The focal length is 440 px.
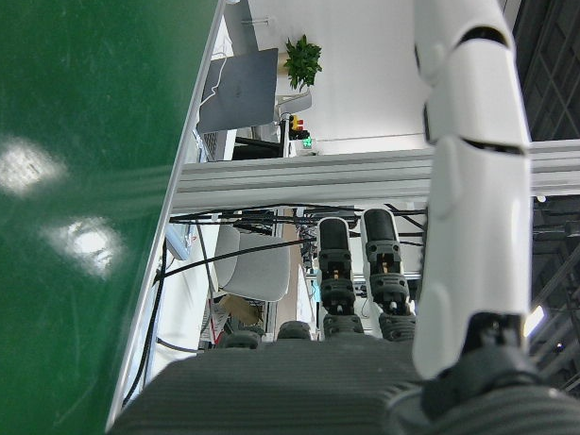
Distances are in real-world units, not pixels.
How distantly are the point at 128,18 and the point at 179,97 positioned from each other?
9.9 centimetres

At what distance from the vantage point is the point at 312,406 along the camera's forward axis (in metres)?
0.080

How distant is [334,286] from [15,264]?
141 mm

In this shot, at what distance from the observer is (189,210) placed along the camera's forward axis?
53.4cm

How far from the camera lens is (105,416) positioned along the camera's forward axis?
0.822 feet

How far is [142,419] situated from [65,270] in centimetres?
16.5

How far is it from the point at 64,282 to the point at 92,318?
33mm

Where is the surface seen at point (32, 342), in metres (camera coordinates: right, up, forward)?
(-0.114, -0.056, 0.194)

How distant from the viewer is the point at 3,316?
17.8 centimetres

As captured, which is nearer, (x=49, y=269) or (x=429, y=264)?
(x=429, y=264)

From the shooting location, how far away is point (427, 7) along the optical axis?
9.3 centimetres

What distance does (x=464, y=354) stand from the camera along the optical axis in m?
0.071

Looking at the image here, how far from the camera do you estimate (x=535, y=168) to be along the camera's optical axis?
1.566 ft

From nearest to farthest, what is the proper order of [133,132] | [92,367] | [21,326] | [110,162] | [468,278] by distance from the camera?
[468,278] < [21,326] < [92,367] < [110,162] < [133,132]

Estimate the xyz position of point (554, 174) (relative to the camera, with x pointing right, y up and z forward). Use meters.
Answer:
(0.287, 0.047, 0.472)

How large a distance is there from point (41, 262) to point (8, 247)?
0.021 metres

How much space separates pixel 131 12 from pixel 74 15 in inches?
3.02

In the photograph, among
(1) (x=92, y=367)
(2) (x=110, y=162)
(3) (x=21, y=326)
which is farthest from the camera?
(2) (x=110, y=162)

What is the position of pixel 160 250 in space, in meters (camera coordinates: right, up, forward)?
(-0.099, -0.025, 0.335)

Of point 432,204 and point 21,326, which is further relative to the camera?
point 21,326

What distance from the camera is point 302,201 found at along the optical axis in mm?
509

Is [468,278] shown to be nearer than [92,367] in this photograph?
Yes

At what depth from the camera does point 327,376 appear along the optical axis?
0.293ft
